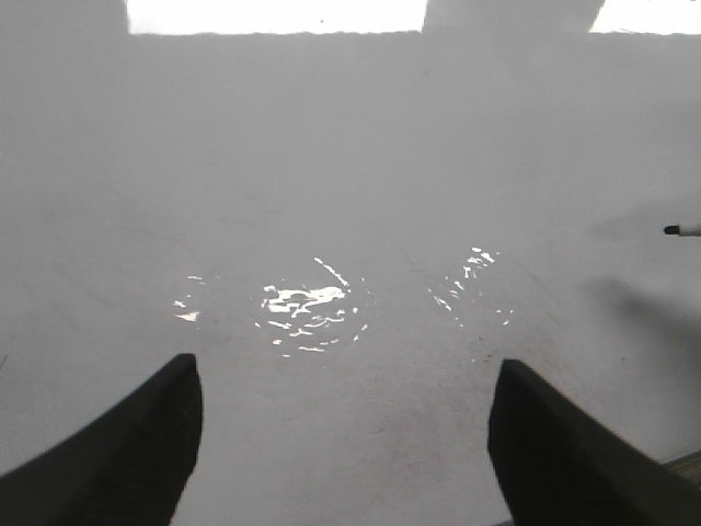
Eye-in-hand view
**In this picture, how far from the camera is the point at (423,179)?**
About 286 millimeters.

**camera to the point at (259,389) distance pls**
About 250 millimeters.

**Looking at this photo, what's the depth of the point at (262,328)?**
About 251 millimeters.

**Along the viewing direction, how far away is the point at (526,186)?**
About 309 millimeters.

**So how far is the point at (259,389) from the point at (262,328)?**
About 28 millimeters.

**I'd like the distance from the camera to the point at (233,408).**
About 245 millimeters.

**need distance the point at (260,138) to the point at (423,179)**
About 88 millimeters.

